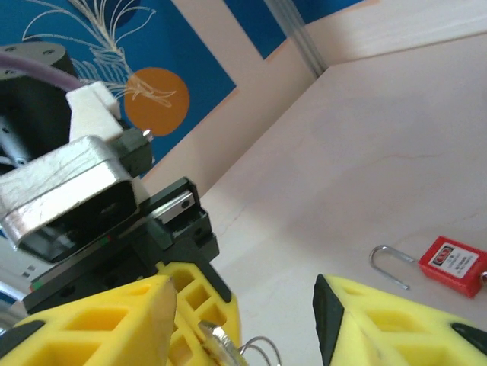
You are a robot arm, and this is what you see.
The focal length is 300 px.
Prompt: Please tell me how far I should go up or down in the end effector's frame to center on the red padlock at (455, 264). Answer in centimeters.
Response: In the tool frame, the vertical correction needed to align with the red padlock at (455, 264) is 11.0 centimeters down.

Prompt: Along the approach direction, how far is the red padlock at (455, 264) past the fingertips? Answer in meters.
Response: The approach-axis offset between the TCP and the red padlock at (455, 264) is 0.135 meters.

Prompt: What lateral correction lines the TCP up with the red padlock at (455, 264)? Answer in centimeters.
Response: Relative to the jaws, the side-to-side position of the red padlock at (455, 264) is 18.7 centimeters right.

